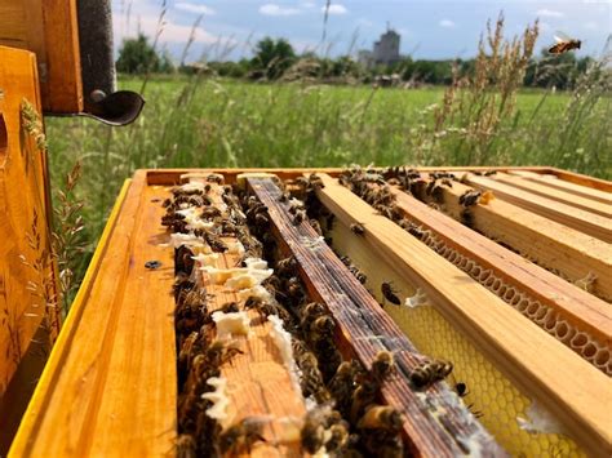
The distance between the lens and the wooden plank near (x=283, y=170) is 83.5cm.
Of the spot at pixel (x=593, y=334) and the spot at pixel (x=17, y=10), the one with the larger depth is the spot at pixel (x=17, y=10).
The distance from the camera to the spot at pixel (x=493, y=71) comes out to 109.8cm.
The picture puts the spot at pixel (x=527, y=247) at a depth of 68.8cm.
